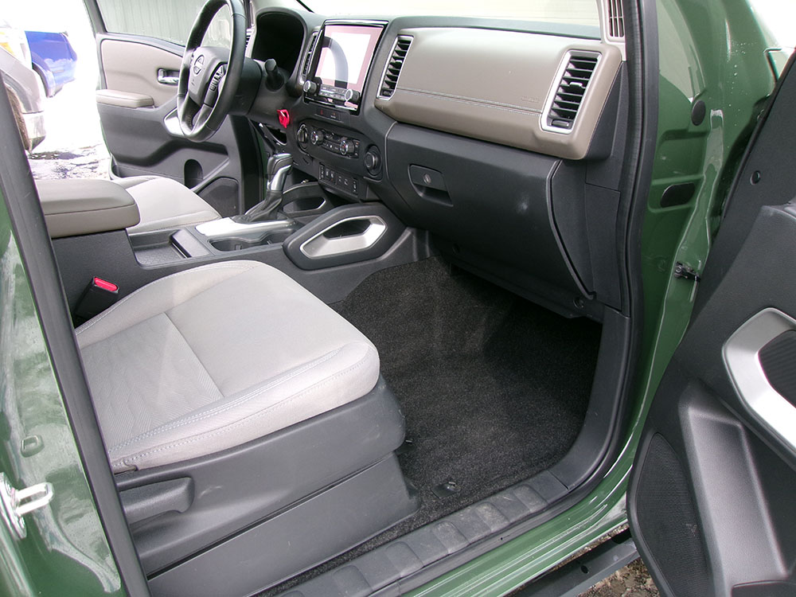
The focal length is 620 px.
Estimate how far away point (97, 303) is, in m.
1.089
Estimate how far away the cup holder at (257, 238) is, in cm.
137.1
